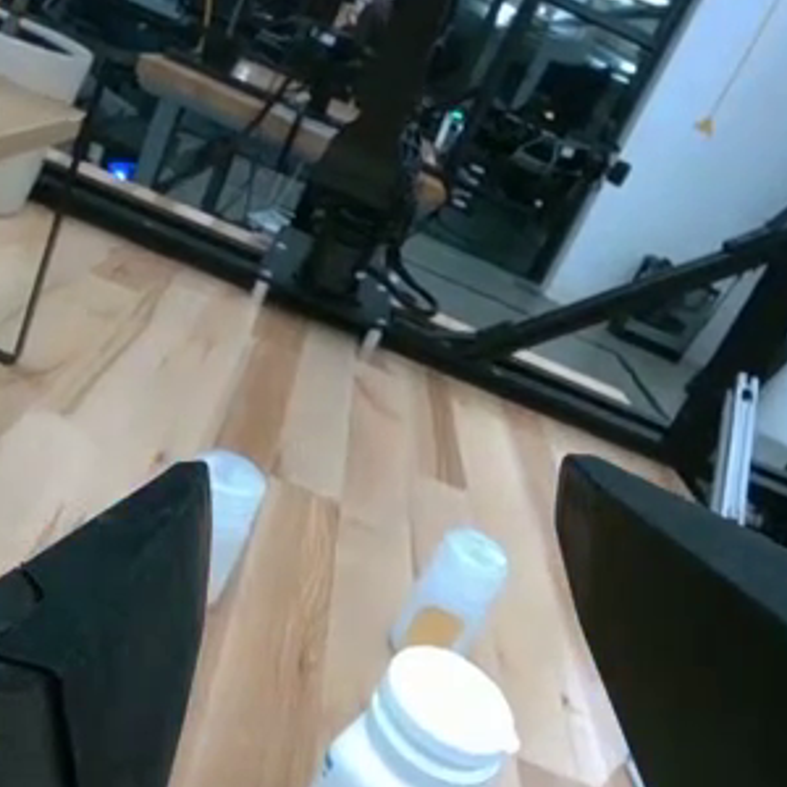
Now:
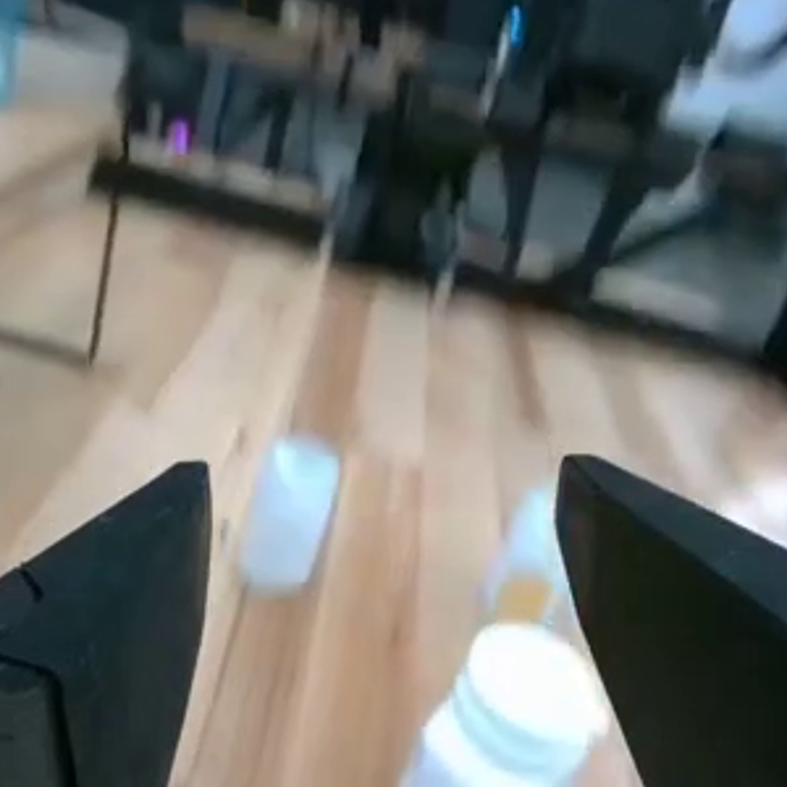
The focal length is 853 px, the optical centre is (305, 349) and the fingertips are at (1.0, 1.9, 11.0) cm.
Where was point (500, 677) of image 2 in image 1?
[420, 696]
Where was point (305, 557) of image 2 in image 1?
[221, 572]
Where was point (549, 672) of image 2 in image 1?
[471, 691]
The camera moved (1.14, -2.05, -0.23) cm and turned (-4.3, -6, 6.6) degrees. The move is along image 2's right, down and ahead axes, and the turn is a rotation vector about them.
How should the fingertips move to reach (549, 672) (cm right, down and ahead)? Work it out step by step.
In image 1: (471, 691)
Lens distortion: small
Without the rotation = (471, 691) rotated by (4.3, 6, -6.6) degrees = (595, 601)
Disparity in y = 601 − 672 = -71 px
Pixels from centre = 601 − 349 = 252 px
Depth = (focal length × move down − pixels from centre × move ahead) / disparity = (853 × (-2.05) − 252 × (-0.23)) / (-71) = (-1748.65 − (-57.96)) / (-71) = -1690.69 / (-71) = 23.8 cm
Right of the camera = (x − centre x) × depth / focal length = (549 − 305) × 23.8 / 853 = 6.8 cm
Down from the camera = (y − centre y) × depth / focal length = (672 − 349) × 23.8 / 853 = 9.0 cm
From the fingertips = (right, down, depth) − fingertips = (6.8, 9.0, 23.8) − (1.0, 1.9, 11.0) = (5.8, 7.1, 12.8) cm
If I closed now, would that point be between the fingertips? no
